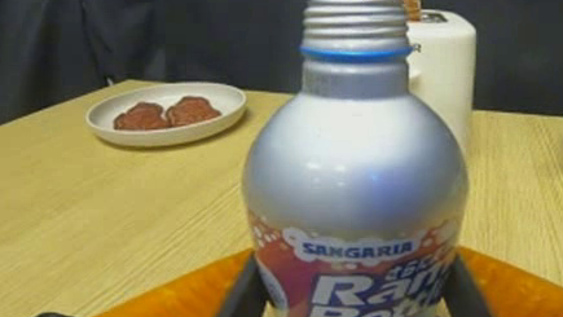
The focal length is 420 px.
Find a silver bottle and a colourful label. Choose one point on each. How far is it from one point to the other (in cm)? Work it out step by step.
Silver bottle: pixel (357, 181), depth ≈ 9.9 cm
Colourful label: pixel (351, 287), depth ≈ 10.9 cm
Difference across the image ≈ 3.9 cm
Depth difference = 10.9 - 9.9 = 1.0 cm
Distance = √(difference across the image² + depth difference²) = √(3.9² + 1.0²) = 4.0 cm
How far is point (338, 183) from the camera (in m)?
0.099
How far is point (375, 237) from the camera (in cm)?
10.0
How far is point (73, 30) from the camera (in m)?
0.829
